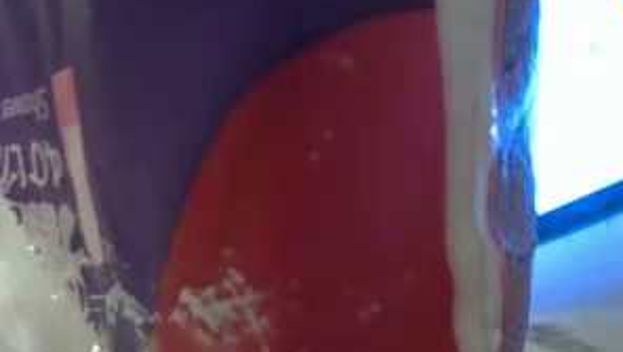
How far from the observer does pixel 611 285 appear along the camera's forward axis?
13.6cm

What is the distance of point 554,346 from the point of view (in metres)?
0.171

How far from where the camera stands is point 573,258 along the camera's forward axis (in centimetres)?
13.5

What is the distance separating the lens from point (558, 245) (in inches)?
5.28
